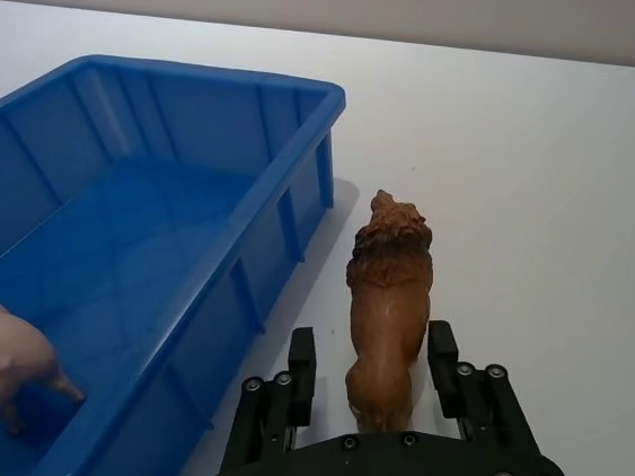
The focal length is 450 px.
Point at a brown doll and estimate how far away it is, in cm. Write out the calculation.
Location: (386, 293)
Edges: (350, 311), (428, 311)
Apparent size = 428 − 350 = 78 px
True size ≈ 3.1 cm
Depth = focal length × true size ÷ apparent size = 450 × 3.1 ÷ 78 = 17.9 cm
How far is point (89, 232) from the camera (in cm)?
26.2
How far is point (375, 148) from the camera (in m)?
0.33
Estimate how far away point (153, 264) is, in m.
0.25
